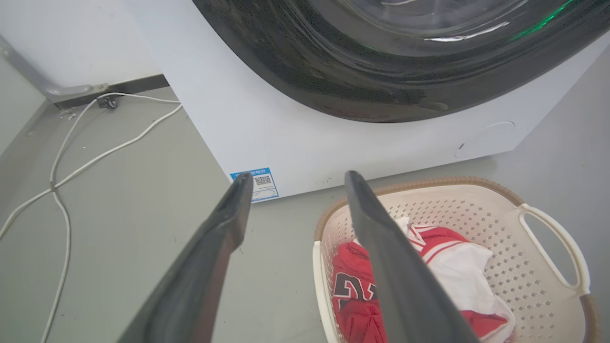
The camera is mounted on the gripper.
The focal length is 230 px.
Prompt: What depth would a depth sensor at the camera report for pixel (319, 177)?
1. 46 centimeters
2. 25 centimeters
Response: 1. 46 centimeters

Prompt: distance pixel (523, 170) and pixel (46, 197)
1. 124 centimeters
2. 32 centimeters
3. 79 centimeters
4. 50 centimeters
Response: 1. 124 centimeters

Prompt: From pixel (400, 88), how far is pixel (340, 253)?
1. 28 centimeters
2. 43 centimeters
Response: 1. 28 centimeters

Prompt: What is the distance between the camera and pixel (523, 170)?
1. 51 centimeters
2. 79 centimeters
3. 122 centimeters
Response: 1. 51 centimeters

